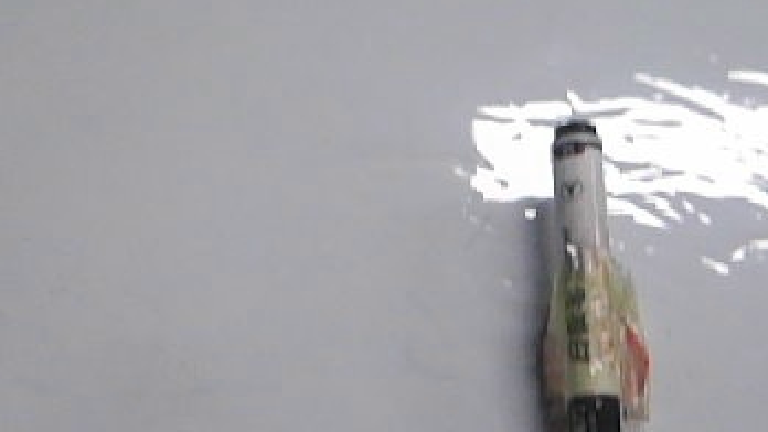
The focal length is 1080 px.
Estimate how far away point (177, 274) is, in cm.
32.6
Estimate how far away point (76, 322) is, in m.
0.319
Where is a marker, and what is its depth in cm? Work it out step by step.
Pixel: (596, 353)
Endpoints: (548, 374), (647, 374)
Size in pixels = 647 - 548 = 99 px
Physical size ≈ 2.8 cm
Depth = focal length · physical size / size in pixels = 1080 · 2.8 / 99 = 30.5 cm
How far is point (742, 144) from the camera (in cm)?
34.7
